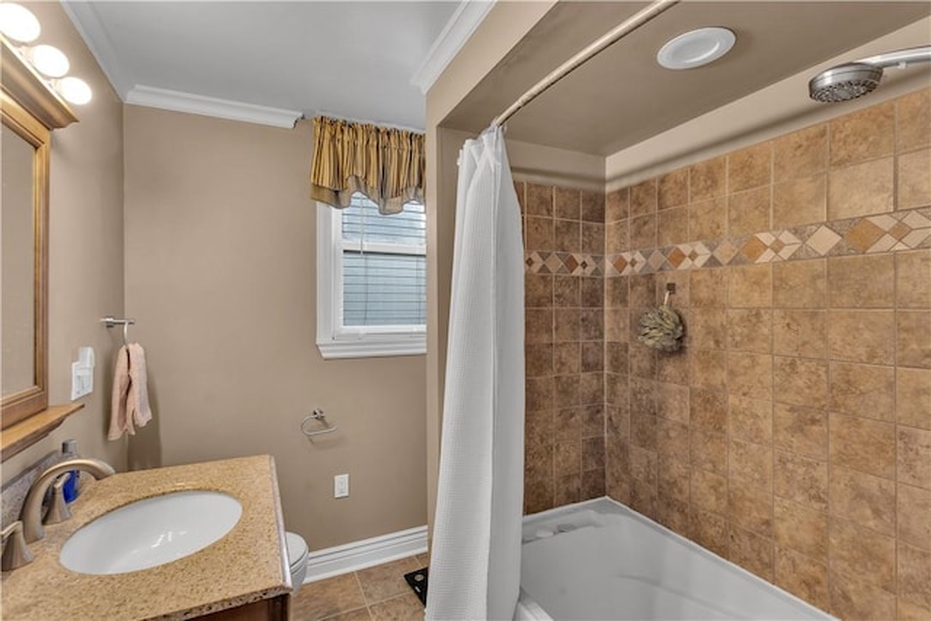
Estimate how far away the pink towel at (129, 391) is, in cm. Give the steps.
Opposite edges: (137, 342), (128, 435)
Actual size ≈ 36.5 cm
Size in the image = √((137 - 128)² + (435 - 342)²) = 93 px
Focal length ≈ 440 px
Depth = focal length · actual size / size in the image = 440 · 36.5 / 93 = 172.7 cm
